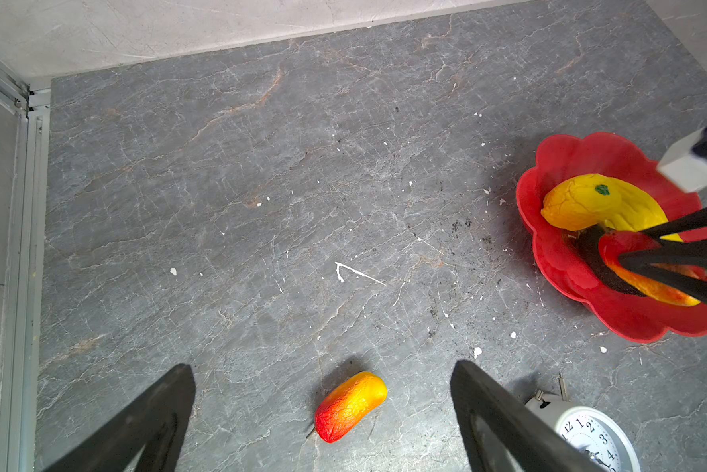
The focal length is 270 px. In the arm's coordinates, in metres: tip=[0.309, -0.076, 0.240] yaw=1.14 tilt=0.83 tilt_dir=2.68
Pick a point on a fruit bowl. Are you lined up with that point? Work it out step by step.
Fruit bowl: pixel (639, 318)
Spot straight below the gripper: (315, 353)
Error right in the image ~ 0.378 m
Error up in the image ~ 0.032 m
Image right, in the arm's axes = (cos(yaw), sin(yaw)) = (cos(1.14), sin(1.14)) = (0.418, 0.909)
Image up, in the arm's axes = (-sin(yaw), cos(yaw)) = (-0.909, 0.418)
Move = error right * image right + error up * image up = 0.378 * (0.418, 0.909) + 0.032 * (-0.909, 0.418) = (0.129, 0.357) m
Target = tip + move = (0.309, -0.076) + (0.129, 0.357) = (0.438, 0.281) m
Distance to move = sqrt(0.129**2 + 0.357**2) = 0.380 m
Lined up (within 0.02 m)? 0.380 >= 0.02, so no
